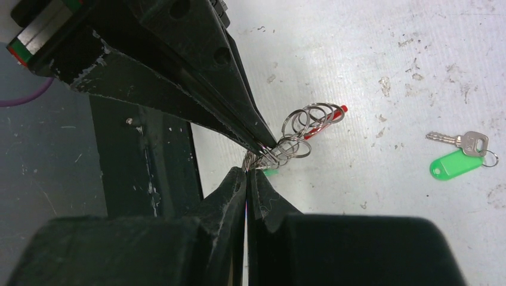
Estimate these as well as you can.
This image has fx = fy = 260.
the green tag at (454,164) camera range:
0.256 metres
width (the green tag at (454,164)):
0.022 metres
